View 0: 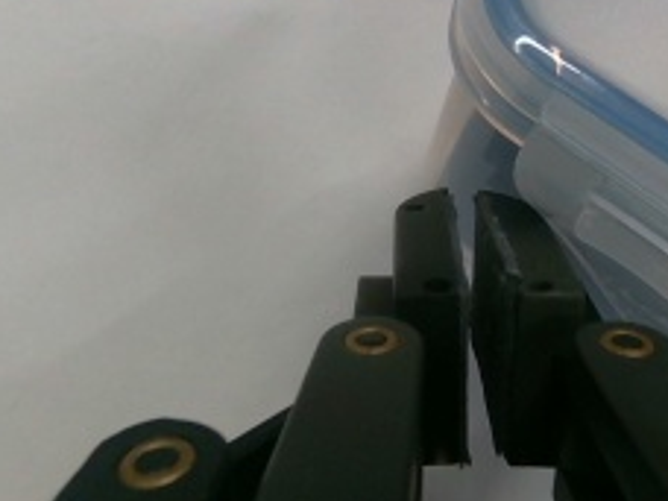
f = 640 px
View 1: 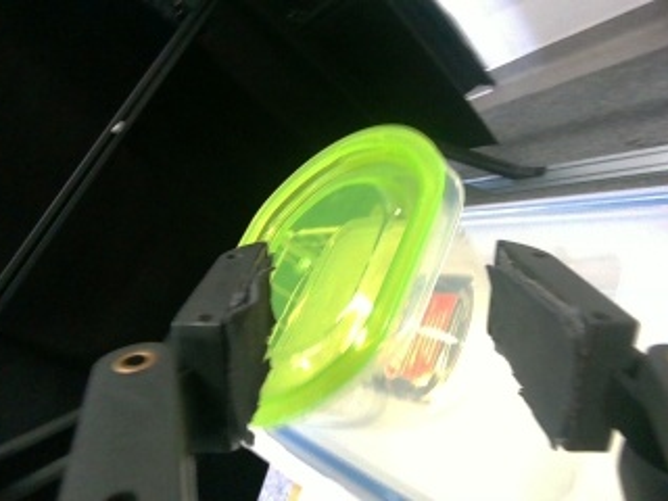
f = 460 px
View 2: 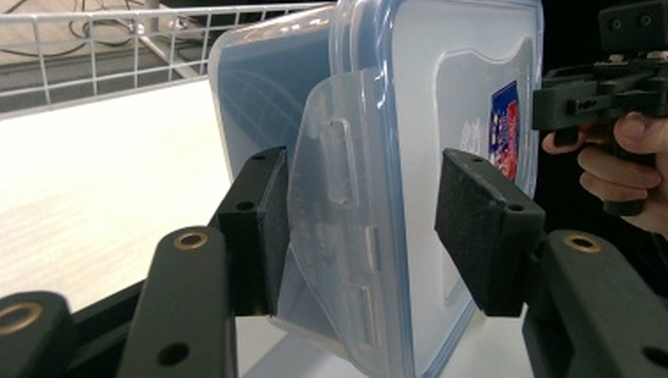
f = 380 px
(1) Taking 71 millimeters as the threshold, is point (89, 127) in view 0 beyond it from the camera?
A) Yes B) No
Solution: A
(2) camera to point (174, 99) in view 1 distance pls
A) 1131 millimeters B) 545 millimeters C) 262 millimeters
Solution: A
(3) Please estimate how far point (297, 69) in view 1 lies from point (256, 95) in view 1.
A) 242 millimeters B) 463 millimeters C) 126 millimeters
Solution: C
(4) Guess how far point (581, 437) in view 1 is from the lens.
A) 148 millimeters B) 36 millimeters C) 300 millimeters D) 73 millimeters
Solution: D
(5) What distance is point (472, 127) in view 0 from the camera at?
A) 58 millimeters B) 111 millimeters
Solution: B
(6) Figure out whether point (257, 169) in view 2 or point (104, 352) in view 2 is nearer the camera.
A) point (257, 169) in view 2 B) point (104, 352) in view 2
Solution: B
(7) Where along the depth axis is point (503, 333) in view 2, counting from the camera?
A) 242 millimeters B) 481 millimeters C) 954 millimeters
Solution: B
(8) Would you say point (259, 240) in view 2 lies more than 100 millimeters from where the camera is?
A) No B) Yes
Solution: A
